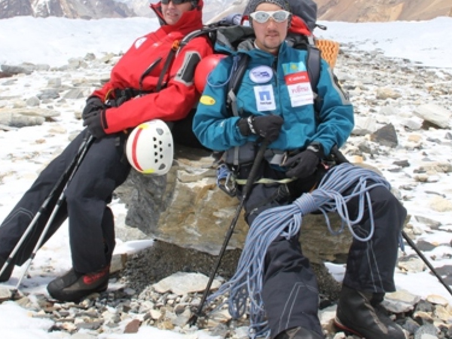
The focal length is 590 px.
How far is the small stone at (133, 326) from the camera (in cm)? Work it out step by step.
Endpoints: (123, 333), (141, 321)
Physical size ≈ 14.3 cm
Size in the image = √((141 − 123)² + (333 − 321)²) = 22 px
Distance from the camera = focal length × physical size / size in the image = 590 × 14.3 / 22 = 383.5 cm
